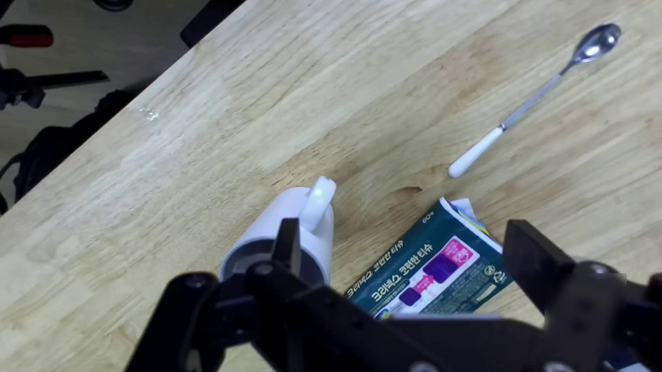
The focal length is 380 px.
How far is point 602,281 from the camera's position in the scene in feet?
0.36

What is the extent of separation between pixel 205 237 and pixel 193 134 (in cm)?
12.0

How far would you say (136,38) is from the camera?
1.05 m

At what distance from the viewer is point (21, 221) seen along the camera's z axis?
448 mm

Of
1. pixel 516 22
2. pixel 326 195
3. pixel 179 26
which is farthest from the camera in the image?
pixel 179 26

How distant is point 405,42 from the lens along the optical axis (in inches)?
13.28

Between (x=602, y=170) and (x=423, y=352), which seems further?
(x=602, y=170)

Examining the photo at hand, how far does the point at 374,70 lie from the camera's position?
1.143ft

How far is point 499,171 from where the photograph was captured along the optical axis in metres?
0.37

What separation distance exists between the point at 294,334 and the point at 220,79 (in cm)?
32.1

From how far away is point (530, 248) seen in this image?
0.455 feet

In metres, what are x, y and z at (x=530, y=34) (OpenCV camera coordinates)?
(0.169, -0.132, 0.325)

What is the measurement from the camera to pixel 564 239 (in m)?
0.39

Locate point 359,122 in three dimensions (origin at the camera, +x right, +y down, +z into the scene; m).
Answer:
(0.025, -0.064, 0.367)

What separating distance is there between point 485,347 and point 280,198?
11.92 inches

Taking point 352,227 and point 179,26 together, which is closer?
point 352,227

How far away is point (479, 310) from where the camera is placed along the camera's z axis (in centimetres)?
43.0

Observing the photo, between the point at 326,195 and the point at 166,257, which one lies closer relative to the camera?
the point at 326,195

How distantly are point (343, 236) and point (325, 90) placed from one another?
6.16 inches

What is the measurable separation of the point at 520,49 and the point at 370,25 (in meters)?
0.13

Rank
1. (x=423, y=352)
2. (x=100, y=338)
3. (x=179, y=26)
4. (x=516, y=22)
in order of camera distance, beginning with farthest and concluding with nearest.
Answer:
(x=179, y=26), (x=100, y=338), (x=516, y=22), (x=423, y=352)

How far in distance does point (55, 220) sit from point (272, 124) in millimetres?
289

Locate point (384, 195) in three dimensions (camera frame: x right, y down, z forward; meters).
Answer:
(0.053, 0.008, 0.390)
